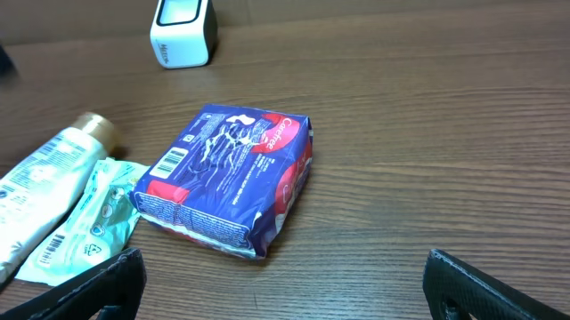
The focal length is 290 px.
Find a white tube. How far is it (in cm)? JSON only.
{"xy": [42, 186], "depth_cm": 28.2}
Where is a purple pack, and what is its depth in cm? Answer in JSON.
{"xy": [216, 191], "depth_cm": 21.6}
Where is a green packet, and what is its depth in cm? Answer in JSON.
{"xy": [90, 238], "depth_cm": 23.3}
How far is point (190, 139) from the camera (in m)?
0.260
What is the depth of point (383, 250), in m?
0.226
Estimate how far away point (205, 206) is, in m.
0.210
